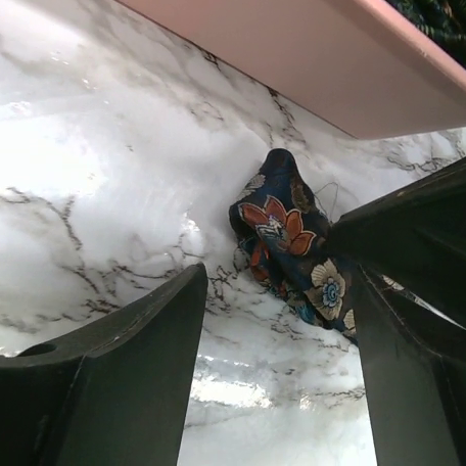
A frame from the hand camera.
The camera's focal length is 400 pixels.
Can the hand, opened 2 inches, get around the fabric at pixel (281, 228)? Return a boolean.
Answer: true
How far is the pink tray at pixel (317, 37) from where the picture was taken? A rough figure will do.
Answer: 5 inches
